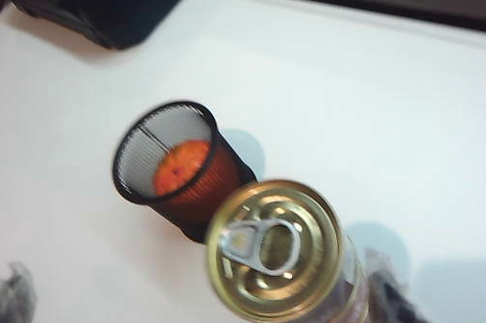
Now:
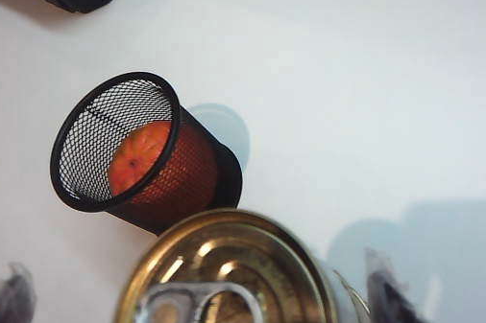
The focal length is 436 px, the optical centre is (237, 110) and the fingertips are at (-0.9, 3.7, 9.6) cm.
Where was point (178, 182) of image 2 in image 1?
[210, 189]
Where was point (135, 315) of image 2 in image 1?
[219, 240]
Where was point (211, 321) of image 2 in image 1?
[268, 242]
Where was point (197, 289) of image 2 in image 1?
[259, 224]
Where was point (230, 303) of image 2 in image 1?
[280, 232]
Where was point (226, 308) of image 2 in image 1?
[277, 235]
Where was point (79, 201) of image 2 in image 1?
[132, 196]
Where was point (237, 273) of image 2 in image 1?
[285, 216]
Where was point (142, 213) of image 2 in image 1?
[180, 212]
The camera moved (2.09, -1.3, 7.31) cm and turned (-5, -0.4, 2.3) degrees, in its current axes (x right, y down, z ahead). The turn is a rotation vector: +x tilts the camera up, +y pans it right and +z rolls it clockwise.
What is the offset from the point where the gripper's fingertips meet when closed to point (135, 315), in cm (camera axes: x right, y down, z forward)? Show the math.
In image 1: (219, 240)
Lens distortion: small
Without the rotation = (219, 240) rotated by (5, 0.4, -2.3) degrees = (227, 200)
Shift in y = 200 - 315 = -115 px
Pixels from centre = 200 - 110 = 90 px
Depth = (focal length · move down - pixels from centre · move ahead) / shift = (436 · (-1.3) - 90 · 7.31) / (-115) = (-566.8 - 657.9) / (-115) = -1224.7 / (-115) = 10.6 cm
Right of the camera = (x - centre x) · depth / focal length = (135 - 237) · 10.6 / 436 = -2.5 cm
Down from the camera = (y - centre y) · depth / focal length = (315 - 110) · 10.6 / 436 = 5.0 cm
Offset = (right, down, depth) - fingertips = (-2.5, 5.0, 10.6) - (-0.9, 3.7, 9.6) = (-1.6, 1.3, 1.0) cm
Between the fingers? maybe
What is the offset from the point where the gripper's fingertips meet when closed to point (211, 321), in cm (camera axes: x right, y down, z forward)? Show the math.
In image 1: (268, 242)
Lens distortion: small
Without the rotation = (268, 242) rotated by (5, 0.4, -2.3) degrees = (275, 200)
Shift in y = 200 - 321 = -121 px
Pixels from centre = 200 - 110 = 90 px
Depth = (focal length · move down - pixels from centre · move ahead) / shift = (436 · (-1.3) - 90 · 7.31) / (-121) = (-566.8 - 657.9) / (-121) = -1224.7 / (-121) = 10.1 cm
Right of the camera = (x - centre x) · depth / focal length = (211 - 237) · 10.1 / 436 = -0.6 cm
Down from the camera = (y - centre y) · depth / focal length = (321 - 110) · 10.1 / 436 = 4.9 cm
Offset = (right, down, depth) - fingertips = (-0.6, 4.9, 10.1) - (-0.9, 3.7, 9.6) = (0.3, 1.2, 0.5) cm
Between the fingers? maybe
